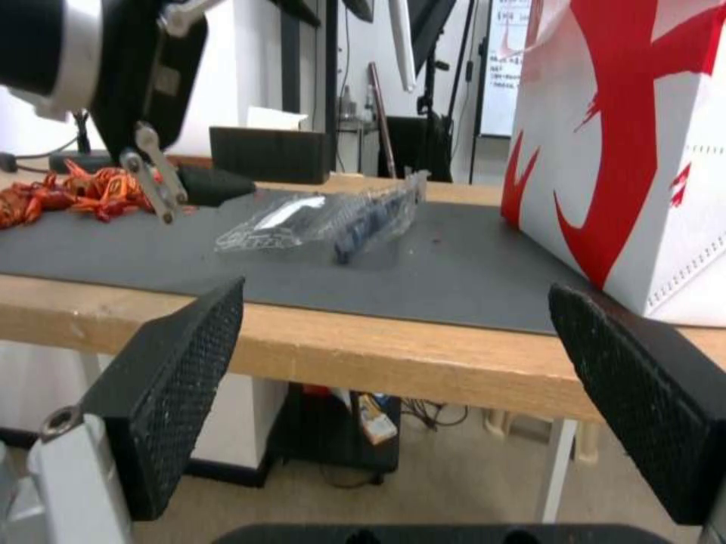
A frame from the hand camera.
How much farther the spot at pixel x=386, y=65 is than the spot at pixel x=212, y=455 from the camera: 1520 mm.
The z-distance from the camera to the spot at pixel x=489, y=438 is 1360 mm.
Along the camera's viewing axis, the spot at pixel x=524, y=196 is 452 mm out.
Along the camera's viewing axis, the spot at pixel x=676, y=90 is 245 mm out.
